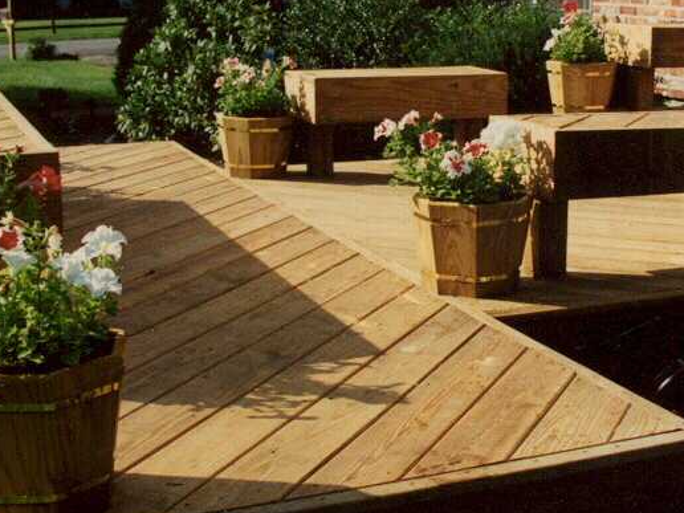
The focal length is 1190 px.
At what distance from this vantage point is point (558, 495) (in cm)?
313

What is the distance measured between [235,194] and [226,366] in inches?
114

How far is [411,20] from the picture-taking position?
9208 millimetres

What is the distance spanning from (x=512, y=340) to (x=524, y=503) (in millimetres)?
1034

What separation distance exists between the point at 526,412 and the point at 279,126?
13.2 feet

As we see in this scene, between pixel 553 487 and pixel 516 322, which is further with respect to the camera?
pixel 516 322

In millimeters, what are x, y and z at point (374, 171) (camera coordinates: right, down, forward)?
(209, -543, 7591)

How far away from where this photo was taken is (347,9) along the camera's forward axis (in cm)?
919

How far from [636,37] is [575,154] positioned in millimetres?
3016

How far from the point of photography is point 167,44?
10.2 m

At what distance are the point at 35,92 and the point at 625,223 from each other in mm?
11375

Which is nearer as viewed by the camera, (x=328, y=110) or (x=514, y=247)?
(x=514, y=247)

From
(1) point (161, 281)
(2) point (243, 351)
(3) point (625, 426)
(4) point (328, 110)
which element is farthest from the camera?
(4) point (328, 110)

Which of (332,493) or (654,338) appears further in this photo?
(654,338)

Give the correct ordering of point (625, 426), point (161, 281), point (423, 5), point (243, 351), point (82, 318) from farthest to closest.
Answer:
point (423, 5), point (161, 281), point (243, 351), point (625, 426), point (82, 318)

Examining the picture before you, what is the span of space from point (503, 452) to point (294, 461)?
0.55m

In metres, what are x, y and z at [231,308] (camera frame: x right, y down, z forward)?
(-0.42, 0.19, 4.57)

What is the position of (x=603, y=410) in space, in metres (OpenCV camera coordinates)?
(0.76, 0.45, 3.43)

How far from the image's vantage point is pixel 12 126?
556 cm

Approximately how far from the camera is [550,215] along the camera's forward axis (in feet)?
15.4

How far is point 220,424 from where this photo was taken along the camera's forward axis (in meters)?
3.42

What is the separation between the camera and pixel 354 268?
508cm

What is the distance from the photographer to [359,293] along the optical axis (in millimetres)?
4711
